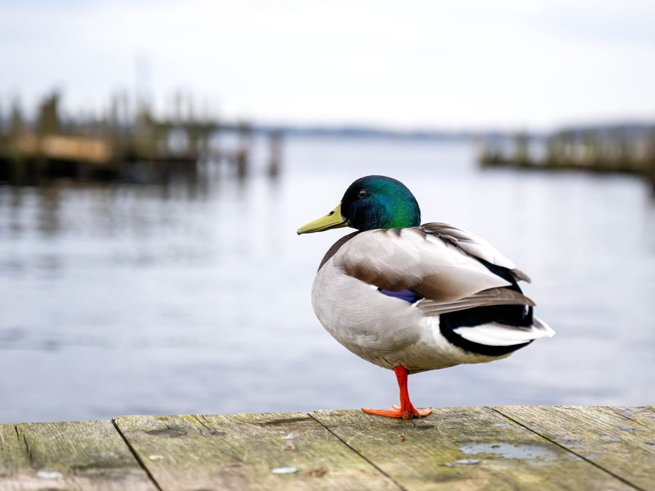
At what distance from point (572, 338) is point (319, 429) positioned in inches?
299

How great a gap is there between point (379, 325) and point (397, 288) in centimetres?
11

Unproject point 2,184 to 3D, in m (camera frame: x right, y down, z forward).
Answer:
(-12.40, -2.34, 39.36)

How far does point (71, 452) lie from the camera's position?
97.5 inches

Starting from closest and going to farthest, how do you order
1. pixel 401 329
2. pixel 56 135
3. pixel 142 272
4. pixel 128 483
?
pixel 128 483, pixel 401 329, pixel 142 272, pixel 56 135

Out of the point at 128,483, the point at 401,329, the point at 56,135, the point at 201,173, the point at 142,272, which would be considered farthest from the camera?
the point at 201,173

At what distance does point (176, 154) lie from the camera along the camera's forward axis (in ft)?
159

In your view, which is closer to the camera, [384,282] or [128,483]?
[128,483]

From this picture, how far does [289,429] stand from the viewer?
274 cm

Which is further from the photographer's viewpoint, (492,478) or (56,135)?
(56,135)

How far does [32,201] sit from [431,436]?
28.7 meters

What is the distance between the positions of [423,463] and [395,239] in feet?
2.17

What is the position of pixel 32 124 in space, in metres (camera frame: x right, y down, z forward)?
(-13.89, -5.70, 48.40)

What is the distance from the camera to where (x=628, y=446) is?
2.61m

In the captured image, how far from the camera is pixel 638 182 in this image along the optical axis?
53.9 meters

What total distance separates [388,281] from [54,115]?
1650 inches

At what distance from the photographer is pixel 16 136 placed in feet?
135

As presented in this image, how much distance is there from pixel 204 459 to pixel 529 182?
52.2 metres

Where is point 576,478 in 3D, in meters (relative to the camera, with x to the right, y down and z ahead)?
(0.57, 0.53, 2.33)

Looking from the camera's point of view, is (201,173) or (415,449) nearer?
(415,449)

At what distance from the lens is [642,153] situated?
60355mm

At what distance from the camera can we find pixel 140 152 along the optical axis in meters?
45.6

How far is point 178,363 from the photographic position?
8.79m
